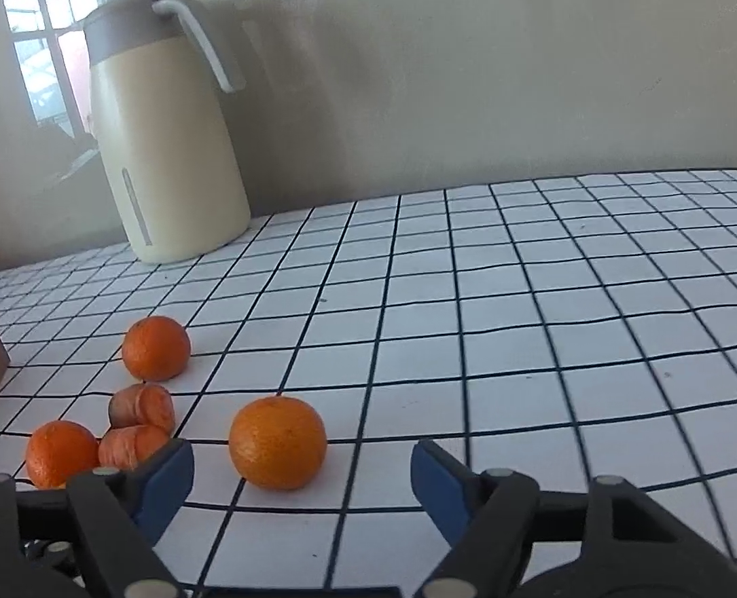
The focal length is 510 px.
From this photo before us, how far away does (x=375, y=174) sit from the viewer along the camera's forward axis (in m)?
0.551

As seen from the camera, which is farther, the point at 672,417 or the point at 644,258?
the point at 644,258

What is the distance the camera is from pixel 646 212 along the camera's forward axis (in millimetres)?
387

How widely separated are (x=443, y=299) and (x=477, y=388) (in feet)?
0.305

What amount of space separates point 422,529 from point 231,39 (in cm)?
52.2

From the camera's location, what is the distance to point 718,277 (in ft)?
0.903

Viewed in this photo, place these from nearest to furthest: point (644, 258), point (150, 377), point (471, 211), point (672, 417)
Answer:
point (672, 417), point (150, 377), point (644, 258), point (471, 211)

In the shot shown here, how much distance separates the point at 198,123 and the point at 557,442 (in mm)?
409

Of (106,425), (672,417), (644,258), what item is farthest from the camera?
(644,258)

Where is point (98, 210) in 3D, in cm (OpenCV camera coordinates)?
(-36.0, -12.5, 60.7)

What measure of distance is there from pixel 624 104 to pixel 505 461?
0.460m

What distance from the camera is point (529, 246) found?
36.3cm

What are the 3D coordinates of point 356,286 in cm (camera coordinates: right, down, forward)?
(-0.8, -0.9, 35.3)

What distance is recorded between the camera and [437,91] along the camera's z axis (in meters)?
0.502

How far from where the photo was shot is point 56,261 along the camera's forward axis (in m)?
0.593

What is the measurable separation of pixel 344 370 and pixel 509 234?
0.199m

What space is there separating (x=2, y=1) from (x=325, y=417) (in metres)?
0.716

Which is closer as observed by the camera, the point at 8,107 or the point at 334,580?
the point at 334,580

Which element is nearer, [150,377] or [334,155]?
[150,377]

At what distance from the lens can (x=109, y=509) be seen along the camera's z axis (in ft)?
0.233

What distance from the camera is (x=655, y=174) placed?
47.1 cm

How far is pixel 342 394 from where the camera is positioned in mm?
247

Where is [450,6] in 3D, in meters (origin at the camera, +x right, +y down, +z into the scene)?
(0.093, -0.302, 0.458)
